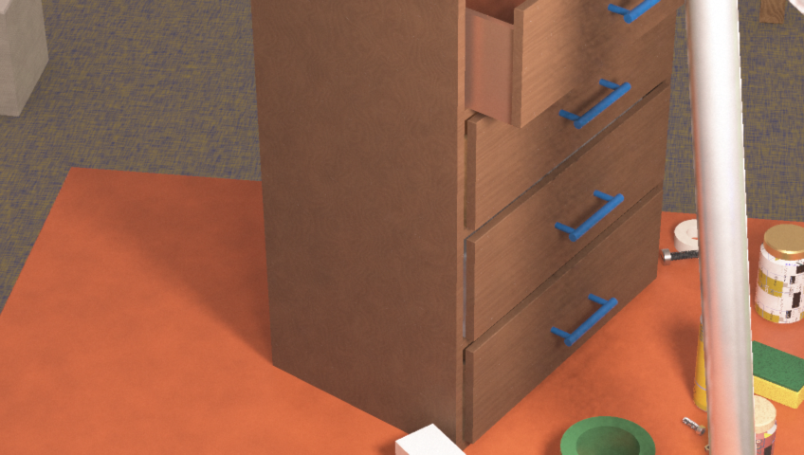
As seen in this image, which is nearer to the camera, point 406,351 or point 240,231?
point 406,351

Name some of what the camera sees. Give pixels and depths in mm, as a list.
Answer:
- jar [781, 275]: 2735 mm
- sponge [777, 374]: 2652 mm

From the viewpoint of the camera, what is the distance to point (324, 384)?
2679 millimetres

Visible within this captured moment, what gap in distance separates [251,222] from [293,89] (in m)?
0.57

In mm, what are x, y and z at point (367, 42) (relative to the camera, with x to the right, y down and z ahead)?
(-38, -202, 2328)

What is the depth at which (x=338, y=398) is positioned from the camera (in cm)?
267.5

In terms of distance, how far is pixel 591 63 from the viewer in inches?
92.47

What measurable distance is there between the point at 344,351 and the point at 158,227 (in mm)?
470

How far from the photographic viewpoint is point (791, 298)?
108.45 inches

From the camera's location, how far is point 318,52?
2.39m

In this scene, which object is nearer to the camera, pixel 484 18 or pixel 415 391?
pixel 484 18

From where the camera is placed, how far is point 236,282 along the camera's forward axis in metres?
2.87

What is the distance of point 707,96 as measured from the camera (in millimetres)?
2060

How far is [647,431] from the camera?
254.7cm

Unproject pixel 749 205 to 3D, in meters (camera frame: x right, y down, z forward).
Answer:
(0.724, -0.046, 4.444)

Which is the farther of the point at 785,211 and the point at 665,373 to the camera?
the point at 785,211

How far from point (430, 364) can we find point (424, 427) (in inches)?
3.46

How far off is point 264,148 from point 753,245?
0.77m
